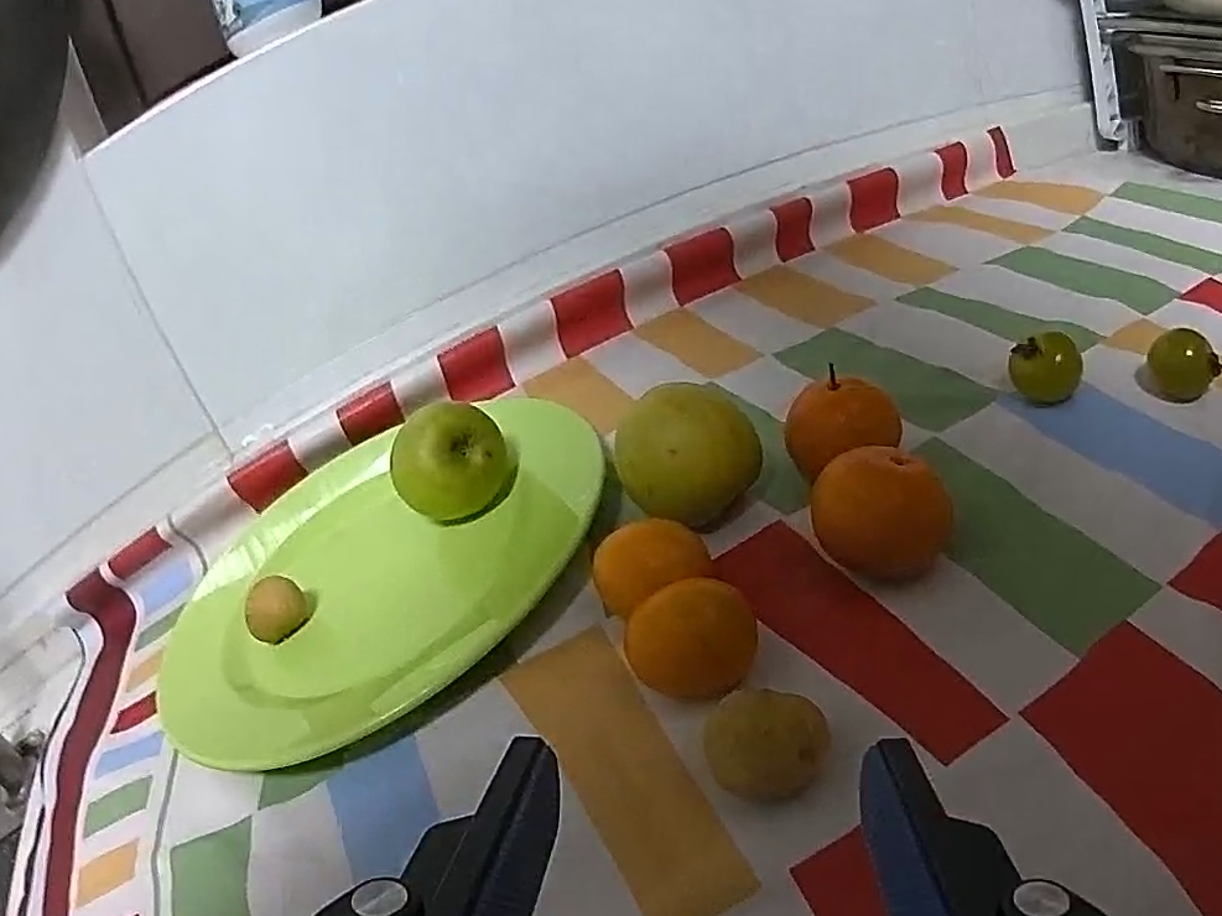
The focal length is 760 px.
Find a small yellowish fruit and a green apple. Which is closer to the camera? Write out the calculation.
Small yellowish fruit: at (767, 742), depth ~ 16.6 cm
Green apple: at (452, 461), depth ~ 28.8 cm
Depths: 16.6 < 28.8
Closer to the camera: small yellowish fruit
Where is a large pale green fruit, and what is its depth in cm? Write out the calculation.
Position in the image: (690, 453)
Edge pixels: (633, 503), (740, 404)
Span in the image = sqrt((740 - 633)**2 + (503 - 404)**2) = 146 px
Physical span ~ 4.9 cm
Depth = focal length * physical span / span in the image = 760 * 4.9 / 146 = 25.5 cm
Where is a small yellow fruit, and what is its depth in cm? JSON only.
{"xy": [274, 608], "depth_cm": 27.4}
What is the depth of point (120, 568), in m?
0.35
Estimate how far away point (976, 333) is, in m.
0.33
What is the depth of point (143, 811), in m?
0.22
